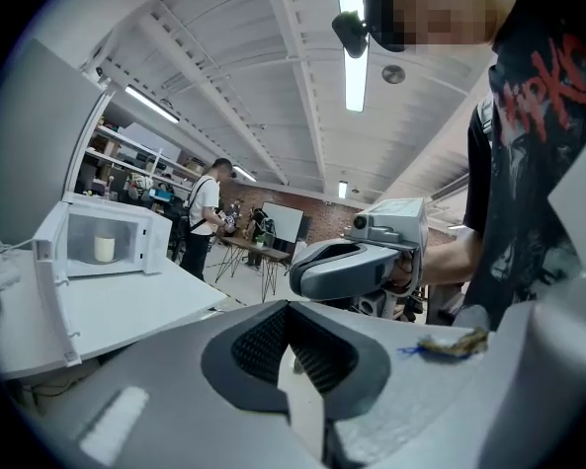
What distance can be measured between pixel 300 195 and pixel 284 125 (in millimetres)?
2587

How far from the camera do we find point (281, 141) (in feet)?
9.460

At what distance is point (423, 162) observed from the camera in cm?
194.4

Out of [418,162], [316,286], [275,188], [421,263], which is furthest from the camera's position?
[275,188]

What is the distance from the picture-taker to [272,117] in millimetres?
2172

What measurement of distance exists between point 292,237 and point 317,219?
4.678 ft

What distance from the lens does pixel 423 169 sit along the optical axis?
2.115m

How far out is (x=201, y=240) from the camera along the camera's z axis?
1.468 metres

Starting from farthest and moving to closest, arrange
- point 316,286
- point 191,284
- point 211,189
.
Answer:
point 211,189
point 191,284
point 316,286

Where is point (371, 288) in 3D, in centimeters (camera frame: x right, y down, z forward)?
(7.2, 5.2, 12.5)

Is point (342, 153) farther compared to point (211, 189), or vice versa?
point (342, 153)

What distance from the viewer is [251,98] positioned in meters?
1.790

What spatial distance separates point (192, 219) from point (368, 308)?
168.9cm

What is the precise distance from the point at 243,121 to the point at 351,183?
3.073 m

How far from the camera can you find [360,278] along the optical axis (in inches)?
4.71

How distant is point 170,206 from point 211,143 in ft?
7.589

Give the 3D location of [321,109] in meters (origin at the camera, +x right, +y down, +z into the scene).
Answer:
(0.395, -1.820, 1.733)

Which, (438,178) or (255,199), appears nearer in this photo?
(438,178)

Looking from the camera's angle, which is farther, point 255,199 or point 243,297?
point 255,199

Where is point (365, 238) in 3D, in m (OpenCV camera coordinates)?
(0.088, 0.005, 0.170)

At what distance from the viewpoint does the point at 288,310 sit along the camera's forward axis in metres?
0.102

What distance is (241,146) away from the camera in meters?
3.480

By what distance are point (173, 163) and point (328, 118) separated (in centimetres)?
337.2
